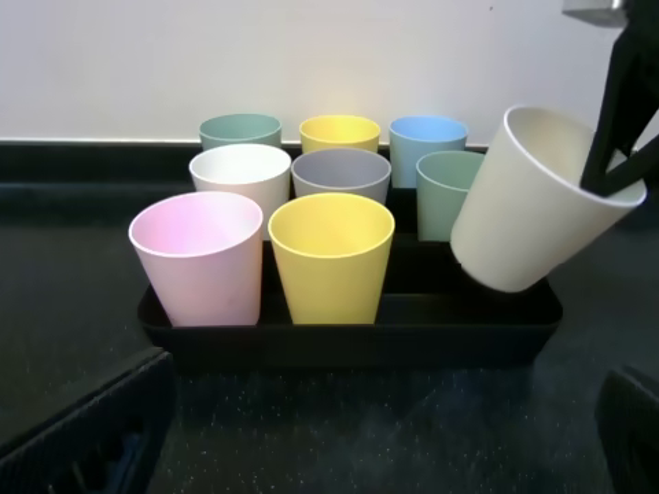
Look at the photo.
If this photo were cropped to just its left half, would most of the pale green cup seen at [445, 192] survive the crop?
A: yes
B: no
B
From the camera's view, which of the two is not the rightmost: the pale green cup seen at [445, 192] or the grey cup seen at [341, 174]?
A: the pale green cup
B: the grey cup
B
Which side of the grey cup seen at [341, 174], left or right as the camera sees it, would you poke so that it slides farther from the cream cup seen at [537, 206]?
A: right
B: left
A
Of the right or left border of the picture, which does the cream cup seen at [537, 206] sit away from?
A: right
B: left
B
